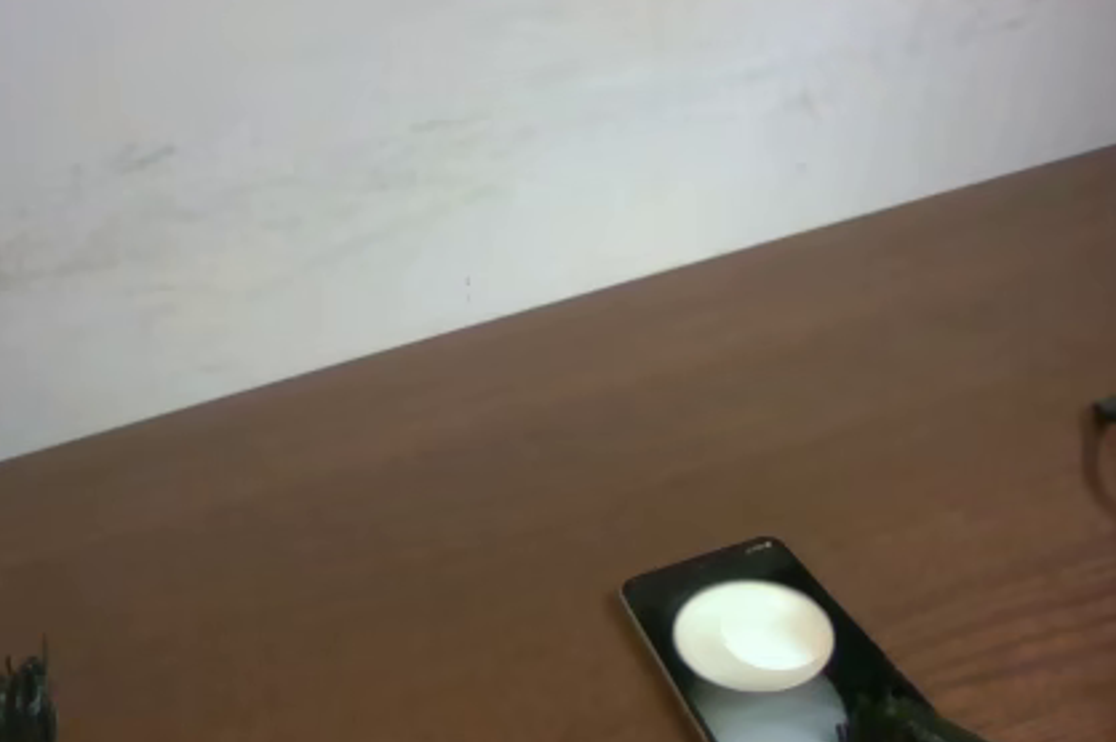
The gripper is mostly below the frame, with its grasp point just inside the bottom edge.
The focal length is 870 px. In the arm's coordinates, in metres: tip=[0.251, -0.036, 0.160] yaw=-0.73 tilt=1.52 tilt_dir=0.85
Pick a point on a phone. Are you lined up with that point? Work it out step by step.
Phone: at (770, 727)
Where the gripper would land, going straight down: below the picture
Offset right in the picture ≈ 0.066 m
Offset up in the picture ≈ 0.134 m
Picture right, in the arm's axes = (cos(yaw), sin(yaw)) = (cos(-0.73), sin(-0.73)) = (0.745, -0.667)
Picture up, in the arm's axes = (-sin(yaw), cos(yaw)) = (0.667, 0.745)
Move = offset right · picture right + offset up · picture up = 0.066 · (0.745, -0.667) + 0.134 · (0.667, 0.745) = (0.139, 0.056) m
New position = tip + move = (0.251, -0.036) + (0.139, 0.056) = (0.390, 0.020) m
Length of the move = √(0.139² + 0.056²) = 0.150 m
Lined up (within 0.02 m)? 0.150 ≥ 0.02, so no
